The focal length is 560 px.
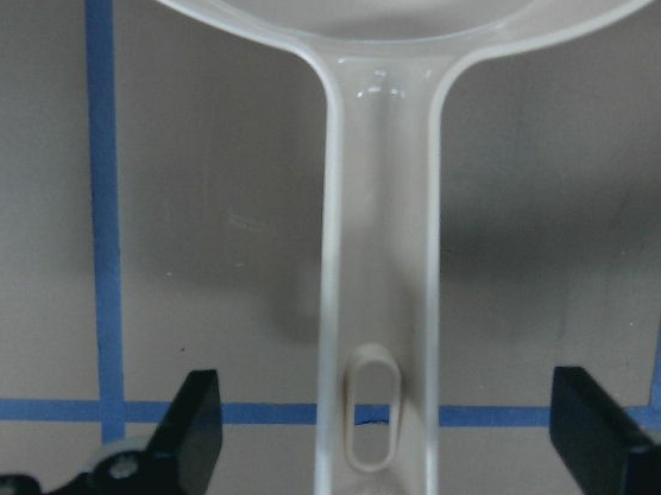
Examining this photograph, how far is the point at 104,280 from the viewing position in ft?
0.74

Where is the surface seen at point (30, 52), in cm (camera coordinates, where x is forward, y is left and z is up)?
(20.6, 11.1, 7.2)

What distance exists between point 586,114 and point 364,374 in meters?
0.14

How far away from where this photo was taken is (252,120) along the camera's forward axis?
215 mm

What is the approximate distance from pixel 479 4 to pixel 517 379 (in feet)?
0.51

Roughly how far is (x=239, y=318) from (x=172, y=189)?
59mm

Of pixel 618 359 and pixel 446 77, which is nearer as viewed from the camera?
pixel 446 77

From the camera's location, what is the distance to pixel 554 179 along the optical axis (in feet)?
0.74

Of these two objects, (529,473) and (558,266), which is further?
(529,473)

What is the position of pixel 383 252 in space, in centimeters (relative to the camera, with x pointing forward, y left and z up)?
(20.8, -2.0, -0.2)

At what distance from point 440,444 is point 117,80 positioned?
0.661 feet

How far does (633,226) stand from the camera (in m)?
0.23

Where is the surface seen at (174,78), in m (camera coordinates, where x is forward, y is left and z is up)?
(0.210, 0.059, 0.064)

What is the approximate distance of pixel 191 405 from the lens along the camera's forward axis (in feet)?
0.41

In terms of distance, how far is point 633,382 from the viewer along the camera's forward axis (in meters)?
0.25

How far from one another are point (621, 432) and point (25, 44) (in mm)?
225

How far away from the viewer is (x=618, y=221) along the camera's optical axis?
0.754ft

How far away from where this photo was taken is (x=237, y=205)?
22.1cm

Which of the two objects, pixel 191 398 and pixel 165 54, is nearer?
pixel 191 398

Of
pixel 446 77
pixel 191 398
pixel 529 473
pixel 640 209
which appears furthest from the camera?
pixel 529 473

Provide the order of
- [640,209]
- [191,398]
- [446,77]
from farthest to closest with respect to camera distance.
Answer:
[640,209], [446,77], [191,398]

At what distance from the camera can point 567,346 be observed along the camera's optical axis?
0.789 ft

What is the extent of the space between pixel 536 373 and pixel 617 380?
38mm
